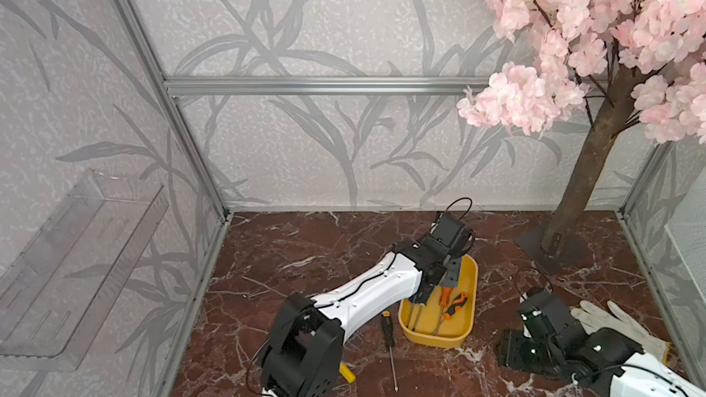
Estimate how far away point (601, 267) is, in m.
1.10
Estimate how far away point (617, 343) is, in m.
0.57
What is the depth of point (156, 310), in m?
0.97
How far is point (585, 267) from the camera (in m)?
1.10
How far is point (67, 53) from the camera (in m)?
0.72
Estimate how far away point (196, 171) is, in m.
1.11
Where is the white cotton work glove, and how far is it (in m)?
(590, 318), 0.998 m
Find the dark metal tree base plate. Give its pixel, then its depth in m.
(578, 255), 1.126 m
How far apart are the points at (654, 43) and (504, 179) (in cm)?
61.1
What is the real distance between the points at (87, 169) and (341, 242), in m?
0.57
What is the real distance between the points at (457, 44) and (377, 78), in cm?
18.9
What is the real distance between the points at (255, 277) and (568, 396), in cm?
78.2
